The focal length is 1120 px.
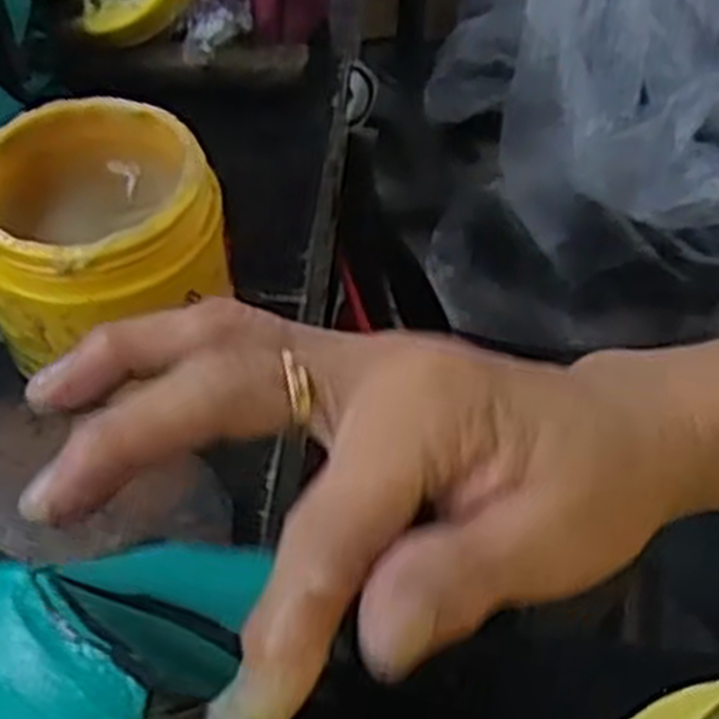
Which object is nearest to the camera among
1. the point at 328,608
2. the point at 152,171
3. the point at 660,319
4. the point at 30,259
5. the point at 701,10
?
the point at 328,608

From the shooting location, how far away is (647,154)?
1.353 metres

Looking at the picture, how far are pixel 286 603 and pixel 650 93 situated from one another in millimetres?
1356

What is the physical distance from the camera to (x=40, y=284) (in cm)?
39.2

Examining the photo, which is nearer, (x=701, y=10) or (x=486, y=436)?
(x=486, y=436)

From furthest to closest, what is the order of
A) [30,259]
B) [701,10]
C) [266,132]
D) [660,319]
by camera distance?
[701,10] > [660,319] > [266,132] > [30,259]

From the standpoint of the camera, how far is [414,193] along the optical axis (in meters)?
1.696

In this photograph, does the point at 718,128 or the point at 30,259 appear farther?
the point at 718,128

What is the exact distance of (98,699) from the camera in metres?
0.241

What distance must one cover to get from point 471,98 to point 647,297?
421mm

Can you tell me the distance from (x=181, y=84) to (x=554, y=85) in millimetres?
935

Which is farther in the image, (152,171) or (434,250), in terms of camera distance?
(434,250)

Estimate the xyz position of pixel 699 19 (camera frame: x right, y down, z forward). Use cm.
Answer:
(43.4, -43.2, 148.5)

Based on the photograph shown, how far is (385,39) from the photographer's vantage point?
1.718m

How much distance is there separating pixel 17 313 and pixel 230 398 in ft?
0.624

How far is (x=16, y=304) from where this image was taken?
0.407 metres

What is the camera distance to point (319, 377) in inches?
10.18

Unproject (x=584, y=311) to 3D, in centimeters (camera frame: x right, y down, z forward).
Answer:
(26.5, -5.5, 133.9)

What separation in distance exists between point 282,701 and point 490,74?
1.430 m

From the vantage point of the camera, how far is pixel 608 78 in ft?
4.776

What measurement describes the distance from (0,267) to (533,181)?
3.734ft

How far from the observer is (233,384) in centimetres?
24.8

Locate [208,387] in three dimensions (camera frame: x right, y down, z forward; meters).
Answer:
(-0.033, 0.006, 0.246)
